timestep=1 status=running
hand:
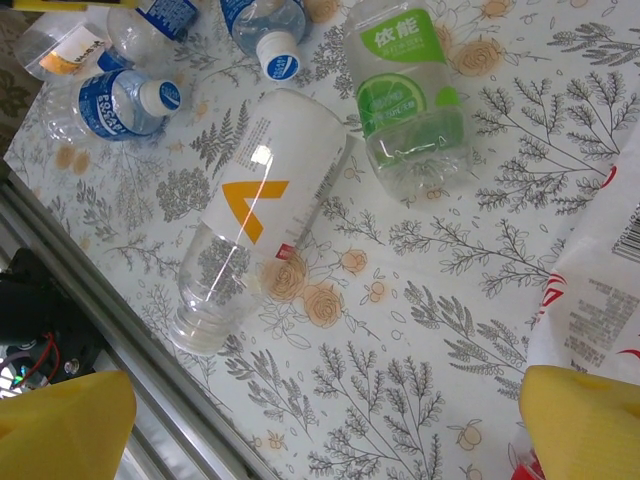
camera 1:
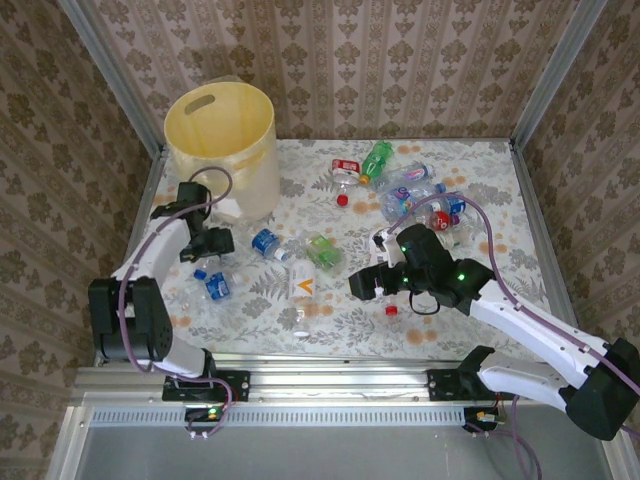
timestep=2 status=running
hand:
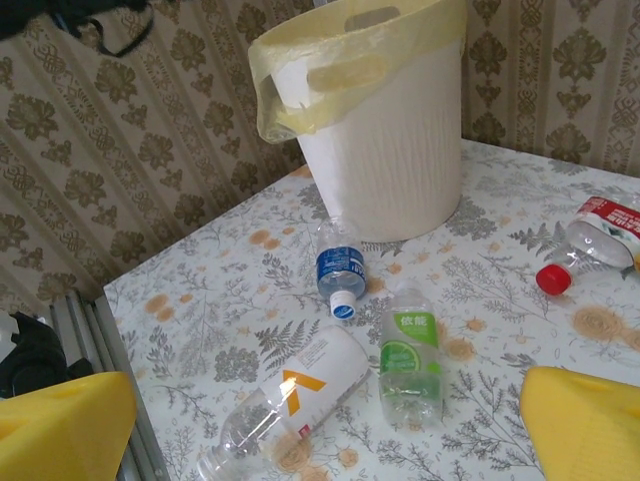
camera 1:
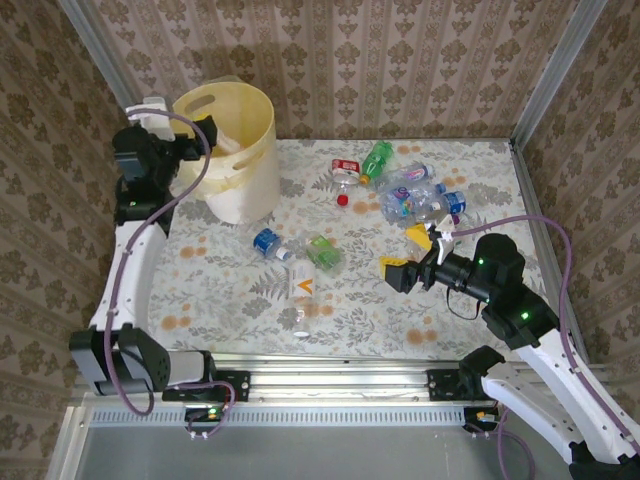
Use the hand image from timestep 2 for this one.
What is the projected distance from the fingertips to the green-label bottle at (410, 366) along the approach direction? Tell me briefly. 208 mm or so.
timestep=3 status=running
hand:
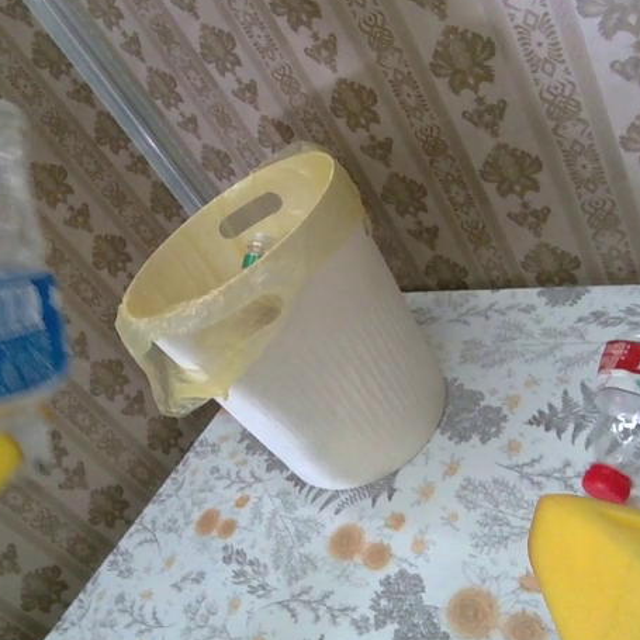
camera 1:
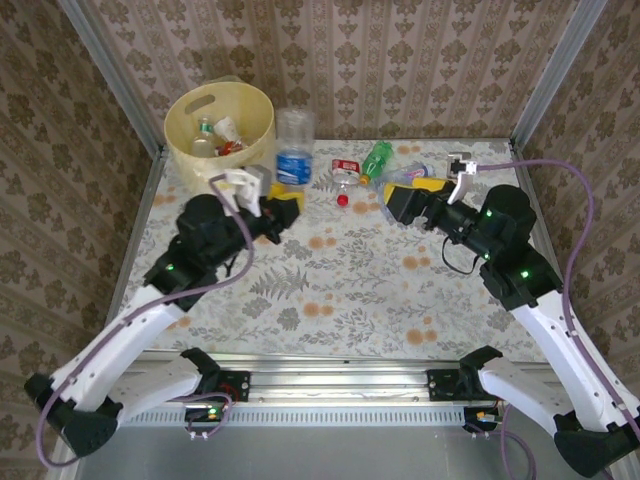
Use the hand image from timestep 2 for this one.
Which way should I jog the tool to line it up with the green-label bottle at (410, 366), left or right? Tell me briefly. From what I can see, right.
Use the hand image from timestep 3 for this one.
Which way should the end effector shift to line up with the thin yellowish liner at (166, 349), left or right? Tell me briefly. Left, I think.
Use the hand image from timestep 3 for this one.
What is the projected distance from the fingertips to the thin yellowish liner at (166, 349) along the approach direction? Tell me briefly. 372 mm in the pointing direction.
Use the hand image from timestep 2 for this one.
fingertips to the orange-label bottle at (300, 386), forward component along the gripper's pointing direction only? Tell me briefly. 206 mm in the pointing direction.
